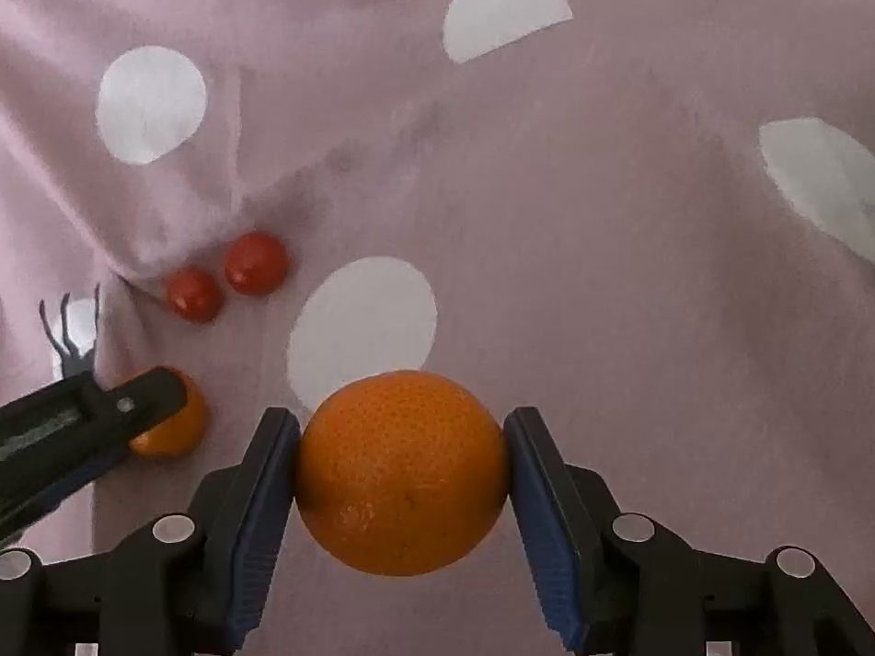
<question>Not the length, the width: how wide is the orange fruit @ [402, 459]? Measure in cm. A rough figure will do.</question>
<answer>4 centimetres</answer>
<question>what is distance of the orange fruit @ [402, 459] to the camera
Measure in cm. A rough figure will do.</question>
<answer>9 centimetres</answer>
